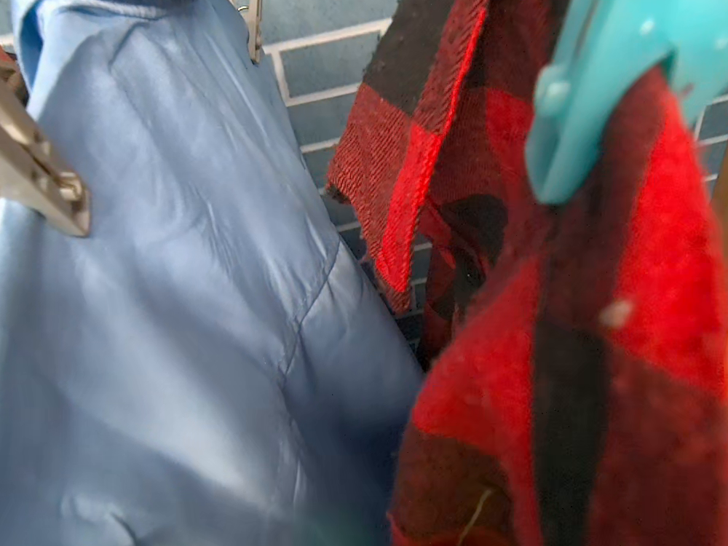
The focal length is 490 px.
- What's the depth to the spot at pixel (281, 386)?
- Roughly 182 mm.
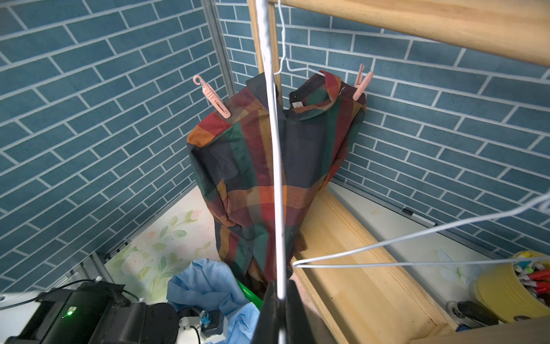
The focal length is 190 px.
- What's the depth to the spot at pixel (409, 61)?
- Roughly 426 mm.
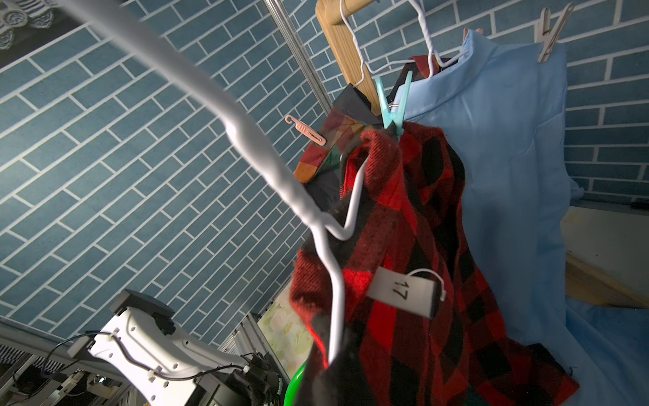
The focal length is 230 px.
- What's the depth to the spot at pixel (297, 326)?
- Roughly 703 mm.
